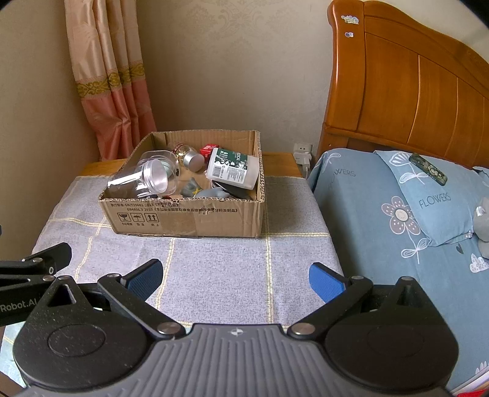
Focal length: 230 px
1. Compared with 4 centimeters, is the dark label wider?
Yes
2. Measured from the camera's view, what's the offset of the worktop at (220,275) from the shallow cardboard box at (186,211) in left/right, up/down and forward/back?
Right: 4.6 centimeters; down: 8.8 centimeters; back: 0.3 centimeters
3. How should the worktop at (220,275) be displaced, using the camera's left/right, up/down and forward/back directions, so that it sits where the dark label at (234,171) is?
Right: 1.8 centimeters; up: 15.1 centimeters; forward: 5.7 centimeters
